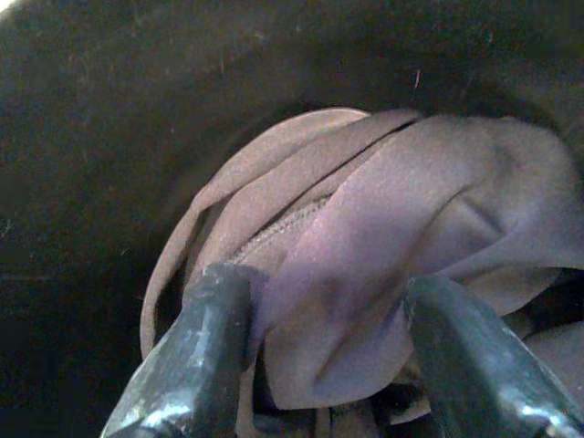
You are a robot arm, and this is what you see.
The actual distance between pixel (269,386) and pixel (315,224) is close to 0.045 m.
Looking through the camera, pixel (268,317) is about 0.094 m away.
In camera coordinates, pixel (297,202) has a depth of 0.111 m.
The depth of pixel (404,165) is 0.104 m.
